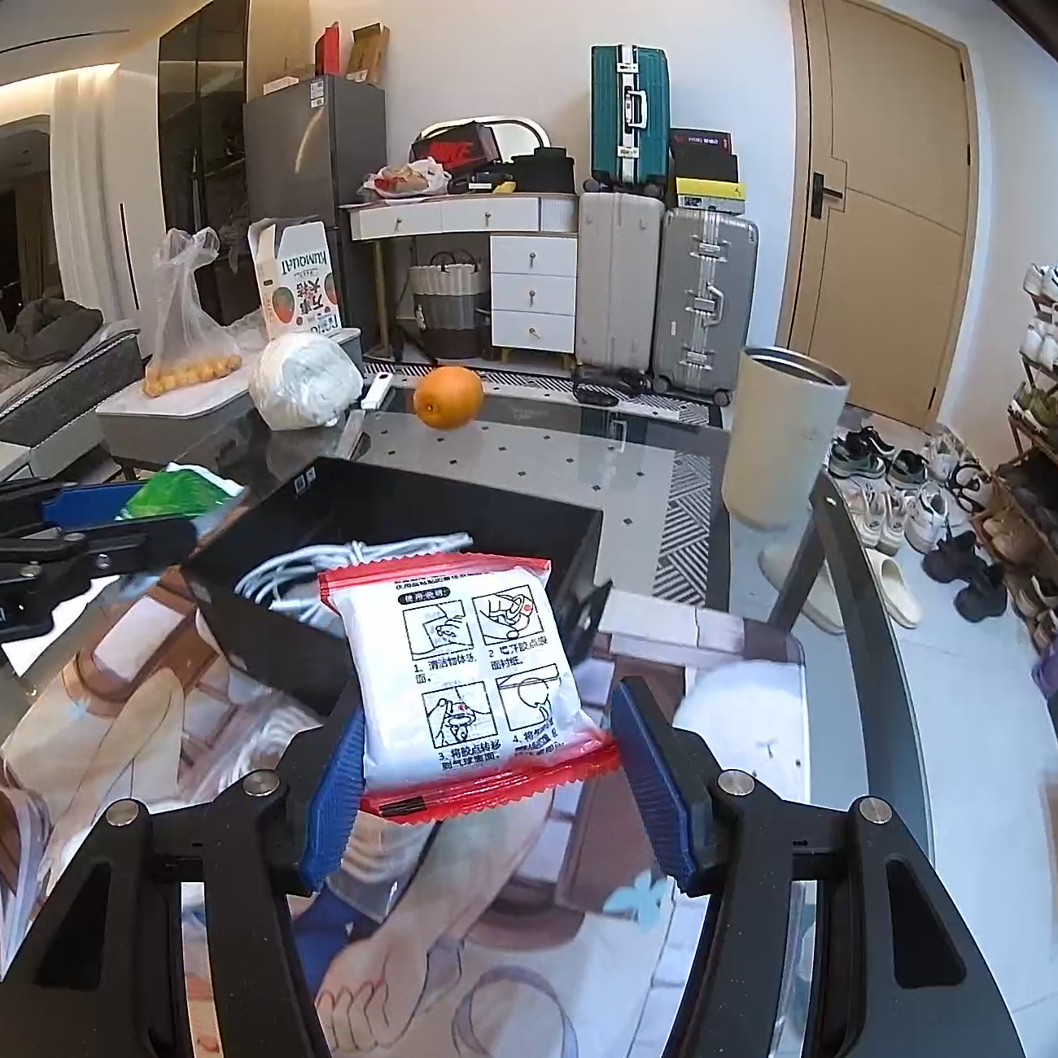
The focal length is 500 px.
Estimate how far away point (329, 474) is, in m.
0.29
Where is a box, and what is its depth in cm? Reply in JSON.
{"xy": [295, 273], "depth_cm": 99.9}
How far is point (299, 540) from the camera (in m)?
0.29
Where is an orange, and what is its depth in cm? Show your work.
Pixel: (448, 395)
Edges: (413, 397), (483, 397)
Apparent size = 483 - 413 = 70 px
Real size ≈ 6.6 cm
Depth = focal length · real size / apparent size = 500 · 6.6 / 70 = 47.1 cm
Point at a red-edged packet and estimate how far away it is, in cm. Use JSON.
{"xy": [475, 718], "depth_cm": 10.3}
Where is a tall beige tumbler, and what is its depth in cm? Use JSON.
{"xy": [792, 398], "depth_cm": 27.3}
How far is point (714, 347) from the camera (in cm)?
158.0
